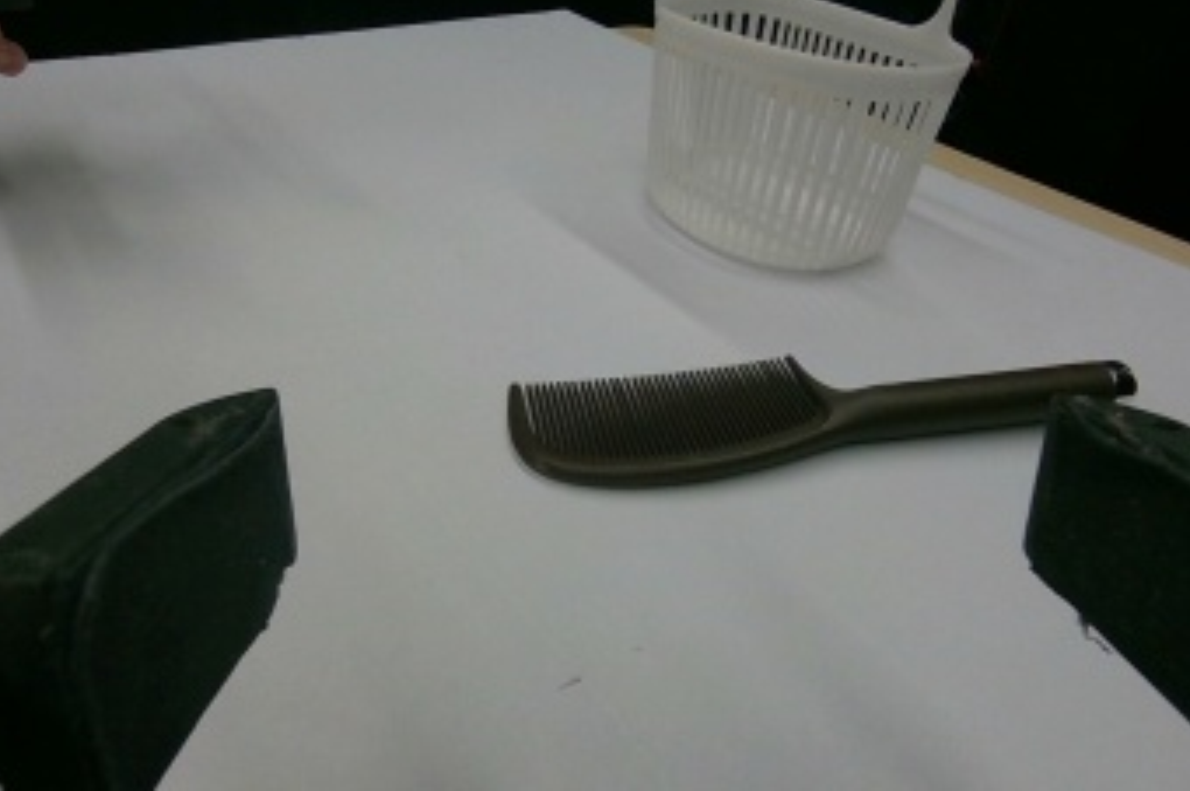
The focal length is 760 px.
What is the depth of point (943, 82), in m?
0.290
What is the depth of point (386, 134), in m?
0.440
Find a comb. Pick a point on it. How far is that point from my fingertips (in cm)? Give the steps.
Where the fingertips would meet: pixel (653, 414), depth ≈ 11.2 cm
Comb: pixel (764, 414), depth ≈ 25.3 cm
Ahead = object depth − fingertip depth = 25.3 − 11.2 = 14.1 cm
Right of the fingertips ≈ 4.8 cm
Down from the fingertips ≈ 0.8 cm
Straight-line distance = √(ahead² + right² + down²) = √(14.1² + 4.8² + 0.8²) = 14.9 cm
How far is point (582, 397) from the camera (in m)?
0.260
